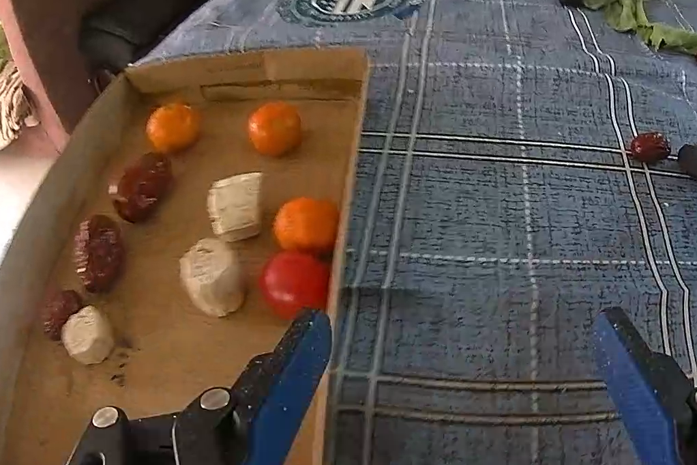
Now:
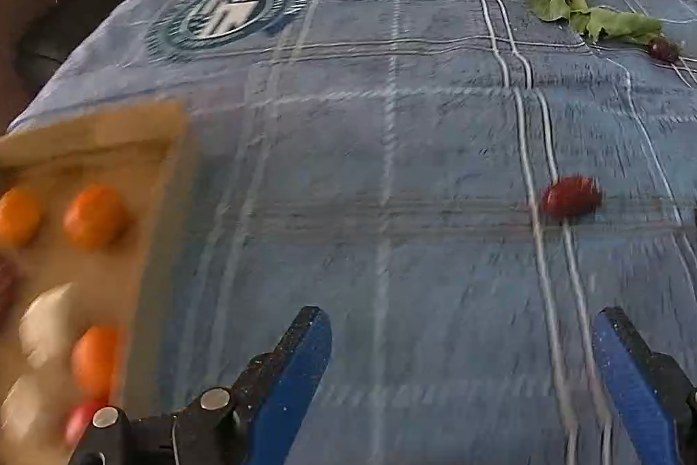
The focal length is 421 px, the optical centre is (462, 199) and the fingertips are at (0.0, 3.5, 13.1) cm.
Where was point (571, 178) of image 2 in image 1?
[649, 134]
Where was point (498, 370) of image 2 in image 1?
[610, 250]
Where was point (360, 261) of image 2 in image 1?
[507, 176]
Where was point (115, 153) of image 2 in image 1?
[273, 88]
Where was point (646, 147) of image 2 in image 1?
out of view
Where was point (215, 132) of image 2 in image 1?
[374, 82]
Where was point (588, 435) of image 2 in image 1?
[673, 298]
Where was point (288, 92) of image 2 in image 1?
[436, 59]
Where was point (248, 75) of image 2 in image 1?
[404, 43]
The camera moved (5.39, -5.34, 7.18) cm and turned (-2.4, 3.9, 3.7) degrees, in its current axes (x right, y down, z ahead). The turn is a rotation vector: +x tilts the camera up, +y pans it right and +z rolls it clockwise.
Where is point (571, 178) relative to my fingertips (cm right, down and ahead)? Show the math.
In image 1: (649, 134)
Lens distortion: too large to triangulate
Depth by eye ≈ 20.0 cm
Right of the camera = (x - centre x) · depth / focal length = (571 - 462) · 20.0 / 421 = 5.2 cm
Down from the camera = (y - centre y) · depth / focal length = (178 - 199) · 20.0 / 421 = -1.0 cm
From the fingertips = (right, down, depth) - fingertips = (5.2, -1.0, 20.0) - (0.0, 3.5, 13.1) = (5.2, -4.5, 6.9) cm
Would closing now pinch that exact spot? no
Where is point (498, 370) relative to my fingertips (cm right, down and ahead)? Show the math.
In image 1: (610, 250)
Lens distortion: small
With the camera's turn undone = (610, 250) rotated by (2.4, -3.9, -3.7) degrees = (580, 223)
Parallax in y = 223 - 370 = -147 px
Pixels from centre = 223 - 199 = 24 px
Depth = (focal length · move down - pixels from centre · move ahead) / parallax = (421 · (-5.34) - 24 · 7.18) / (-147) = (-2248.14 - 172.32) / (-147) = -2420.46 / (-147) = 16.5 cm
Right of the camera ≈ 1.5 cm
Down from the camera ≈ 7.1 cm
From the fingertips = (right, down, depth) - fingertips = (1.5, 7.1, 16.5) - (0.0, 3.5, 13.1) = (1.5, 3.6, 3.4) cm
Would closing now pinch that exact spot? no
